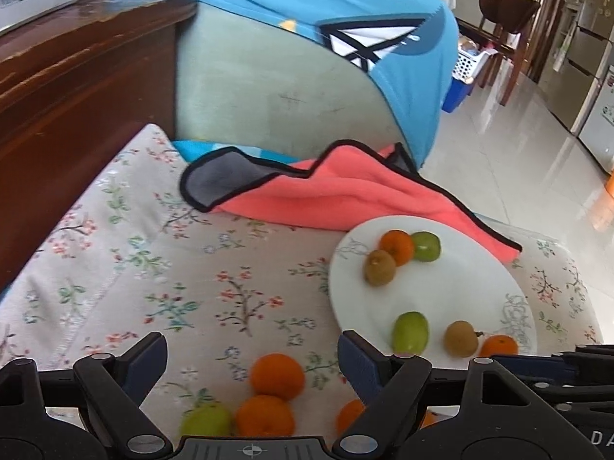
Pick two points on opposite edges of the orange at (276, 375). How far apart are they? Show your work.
True size ~ 3.4 cm
Opposite edges: (251, 369), (305, 382)
Apparent size = sqrt((305 - 251)**2 + (382 - 369)**2) = 56 px
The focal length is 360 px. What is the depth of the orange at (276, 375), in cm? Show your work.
Depth = focal length * true size / apparent size = 360 * 3.4 / 56 = 21.9 cm
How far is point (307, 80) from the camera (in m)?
0.37
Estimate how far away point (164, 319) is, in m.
0.25
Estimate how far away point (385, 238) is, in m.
0.30
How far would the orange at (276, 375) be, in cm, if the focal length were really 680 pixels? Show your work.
Depth = focal length * true size / apparent size = 680 * 3.4 / 56 = 41.3 cm
